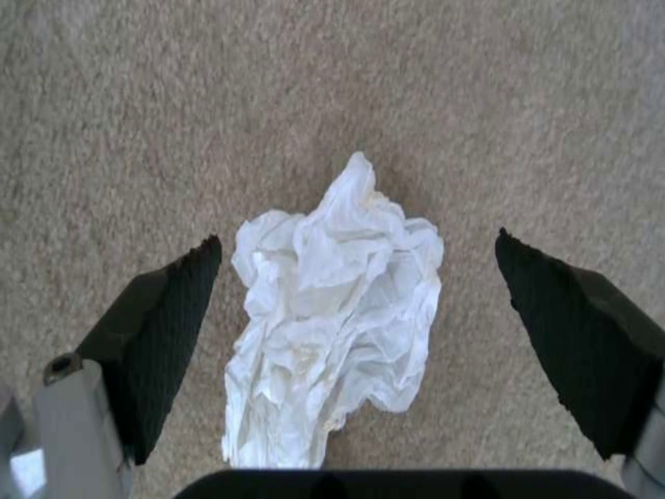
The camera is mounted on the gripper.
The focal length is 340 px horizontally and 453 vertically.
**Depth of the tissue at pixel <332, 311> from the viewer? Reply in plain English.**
12.8 cm or so.

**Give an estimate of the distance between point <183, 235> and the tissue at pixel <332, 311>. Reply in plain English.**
It's about 6.7 cm.

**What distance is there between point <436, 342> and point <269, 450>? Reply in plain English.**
Around 7.9 cm, point to point.

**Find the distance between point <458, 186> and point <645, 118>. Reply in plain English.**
Straight line: 9.5 cm.

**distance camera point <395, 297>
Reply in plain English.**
Maybe 13.3 cm.

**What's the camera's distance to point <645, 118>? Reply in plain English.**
Looks like 15.8 cm.

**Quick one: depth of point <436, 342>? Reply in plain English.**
The camera is 15.1 cm from point <436, 342>.

